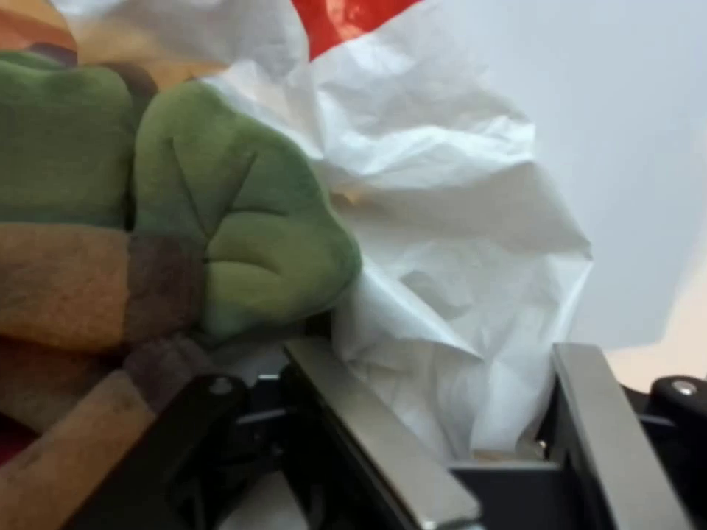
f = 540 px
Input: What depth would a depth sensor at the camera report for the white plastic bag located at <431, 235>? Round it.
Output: 14 centimeters.
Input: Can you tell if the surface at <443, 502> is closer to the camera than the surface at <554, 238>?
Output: Yes.
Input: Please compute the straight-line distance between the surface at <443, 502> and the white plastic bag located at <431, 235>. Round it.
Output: 7 centimeters.
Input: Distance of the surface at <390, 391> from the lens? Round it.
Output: 13 centimeters.
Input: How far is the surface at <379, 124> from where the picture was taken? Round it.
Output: 12 centimeters.
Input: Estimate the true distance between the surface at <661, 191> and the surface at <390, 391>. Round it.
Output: 10 centimeters.
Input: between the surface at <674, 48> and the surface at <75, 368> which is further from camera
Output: The surface at <674, 48>.
